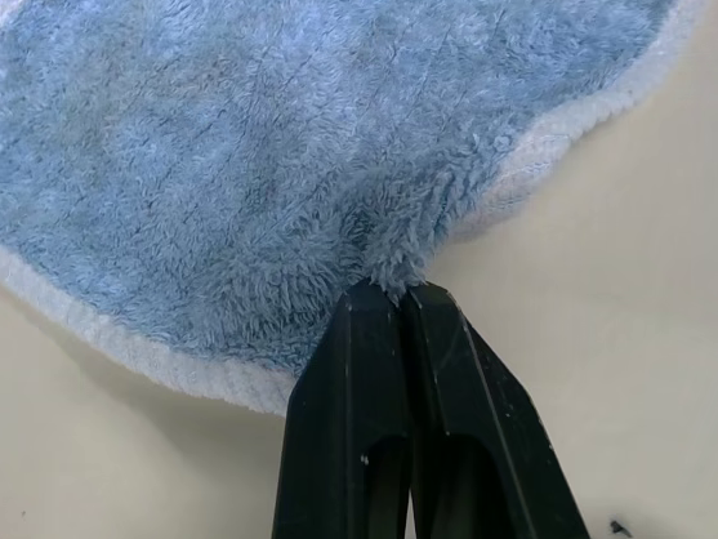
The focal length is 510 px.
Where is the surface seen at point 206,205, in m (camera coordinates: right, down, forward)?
(-0.038, -0.016, 0.125)

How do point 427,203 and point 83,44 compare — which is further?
point 83,44

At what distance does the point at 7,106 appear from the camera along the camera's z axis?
0.512 feet

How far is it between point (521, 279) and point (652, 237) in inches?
1.35

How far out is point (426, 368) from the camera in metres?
0.07

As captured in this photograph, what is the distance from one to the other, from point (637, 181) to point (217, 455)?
0.395ft

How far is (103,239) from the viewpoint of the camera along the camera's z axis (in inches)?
5.15

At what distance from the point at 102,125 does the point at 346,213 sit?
3.19 inches

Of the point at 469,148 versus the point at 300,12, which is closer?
the point at 469,148

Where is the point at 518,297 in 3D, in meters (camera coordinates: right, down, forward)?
(0.037, 0.006, 0.120)

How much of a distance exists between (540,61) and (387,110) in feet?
0.12

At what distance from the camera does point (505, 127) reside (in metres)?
0.11

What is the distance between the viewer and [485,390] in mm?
67

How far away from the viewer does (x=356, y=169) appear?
11.7 cm

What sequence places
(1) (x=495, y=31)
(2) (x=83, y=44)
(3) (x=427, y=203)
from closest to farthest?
(3) (x=427, y=203) → (1) (x=495, y=31) → (2) (x=83, y=44)

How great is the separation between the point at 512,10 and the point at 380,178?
5.7cm

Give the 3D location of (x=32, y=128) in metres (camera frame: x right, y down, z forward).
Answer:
(-0.098, -0.043, 0.150)

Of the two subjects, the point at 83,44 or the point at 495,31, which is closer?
the point at 495,31

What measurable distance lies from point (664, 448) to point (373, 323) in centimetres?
8.0

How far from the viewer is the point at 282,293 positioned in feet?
0.36

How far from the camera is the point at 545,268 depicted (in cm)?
12.2

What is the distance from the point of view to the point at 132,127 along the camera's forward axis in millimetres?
139

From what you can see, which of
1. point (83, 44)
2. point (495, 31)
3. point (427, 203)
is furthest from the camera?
point (83, 44)
